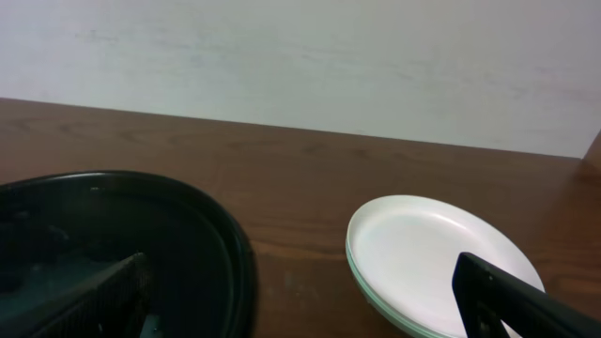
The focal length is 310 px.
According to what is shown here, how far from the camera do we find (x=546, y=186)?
498 mm

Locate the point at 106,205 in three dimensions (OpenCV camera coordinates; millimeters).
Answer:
(-228, 45, 361)

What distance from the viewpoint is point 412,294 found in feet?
0.935

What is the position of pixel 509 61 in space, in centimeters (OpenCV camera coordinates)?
(37.2, -18.7, 53.1)

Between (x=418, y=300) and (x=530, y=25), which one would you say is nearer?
(x=418, y=300)

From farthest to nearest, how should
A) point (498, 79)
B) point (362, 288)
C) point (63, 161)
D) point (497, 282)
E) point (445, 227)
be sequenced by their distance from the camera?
point (498, 79)
point (63, 161)
point (445, 227)
point (362, 288)
point (497, 282)

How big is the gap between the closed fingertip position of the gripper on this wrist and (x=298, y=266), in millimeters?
226

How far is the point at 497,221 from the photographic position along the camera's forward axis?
0.405 metres

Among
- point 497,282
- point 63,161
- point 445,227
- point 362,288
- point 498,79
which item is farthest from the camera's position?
point 498,79

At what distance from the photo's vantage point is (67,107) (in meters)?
0.612

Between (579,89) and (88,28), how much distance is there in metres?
0.898

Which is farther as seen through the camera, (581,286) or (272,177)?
(272,177)

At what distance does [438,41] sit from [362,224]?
377 mm

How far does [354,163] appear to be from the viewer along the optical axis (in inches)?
20.07

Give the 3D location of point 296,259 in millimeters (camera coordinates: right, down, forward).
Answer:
(-2, 96, 318)

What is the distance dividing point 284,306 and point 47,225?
0.270m

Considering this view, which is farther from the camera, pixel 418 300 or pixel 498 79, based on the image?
pixel 498 79

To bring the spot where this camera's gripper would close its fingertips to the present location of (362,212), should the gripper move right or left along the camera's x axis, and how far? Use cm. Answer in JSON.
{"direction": "right", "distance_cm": 7.3}

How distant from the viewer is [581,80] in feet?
1.767

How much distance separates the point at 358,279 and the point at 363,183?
0.206 m

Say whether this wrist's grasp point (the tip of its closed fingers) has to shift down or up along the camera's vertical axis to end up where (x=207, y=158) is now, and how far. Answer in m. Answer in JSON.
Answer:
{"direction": "up", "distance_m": 0.050}

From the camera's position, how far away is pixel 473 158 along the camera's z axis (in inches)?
22.28

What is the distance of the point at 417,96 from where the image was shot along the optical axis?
22.43 inches

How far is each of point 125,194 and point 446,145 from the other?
56.6 cm

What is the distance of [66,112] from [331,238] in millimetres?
583

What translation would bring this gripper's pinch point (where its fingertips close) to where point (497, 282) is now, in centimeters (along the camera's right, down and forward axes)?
(5.0, -0.6, -2.0)

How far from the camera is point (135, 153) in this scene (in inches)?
18.95
